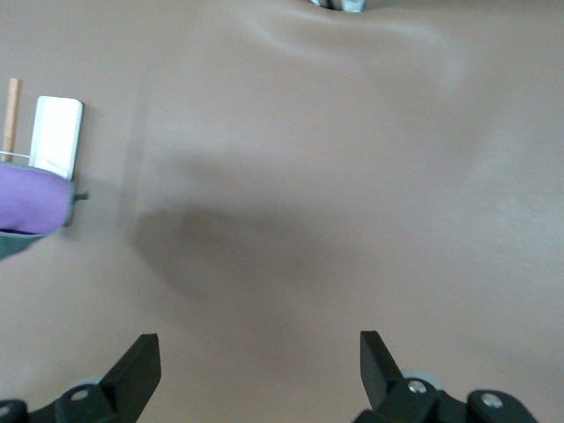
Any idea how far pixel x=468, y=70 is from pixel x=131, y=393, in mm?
485 mm
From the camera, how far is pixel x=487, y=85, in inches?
16.5 in
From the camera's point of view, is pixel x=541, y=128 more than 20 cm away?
Yes
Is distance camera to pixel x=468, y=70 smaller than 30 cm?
No
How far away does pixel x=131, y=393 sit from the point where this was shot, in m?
0.121 m
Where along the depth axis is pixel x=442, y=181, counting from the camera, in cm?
43.6 cm
